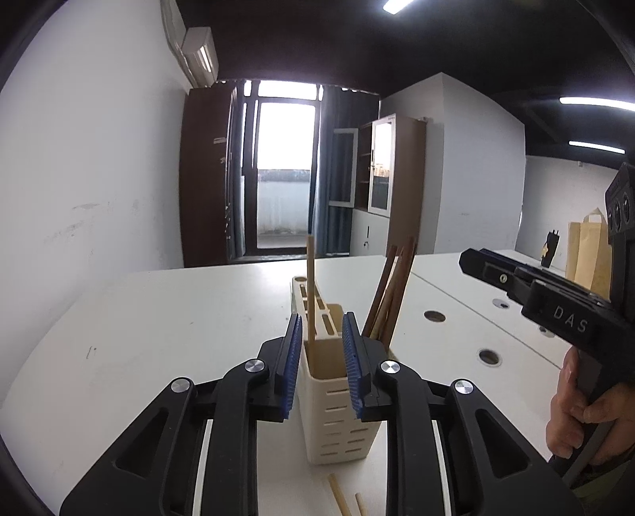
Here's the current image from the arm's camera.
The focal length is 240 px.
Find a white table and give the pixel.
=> column 159, row 326
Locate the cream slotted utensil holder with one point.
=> column 337, row 413
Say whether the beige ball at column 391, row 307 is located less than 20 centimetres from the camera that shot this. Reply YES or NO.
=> not visible
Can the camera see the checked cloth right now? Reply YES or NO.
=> NO
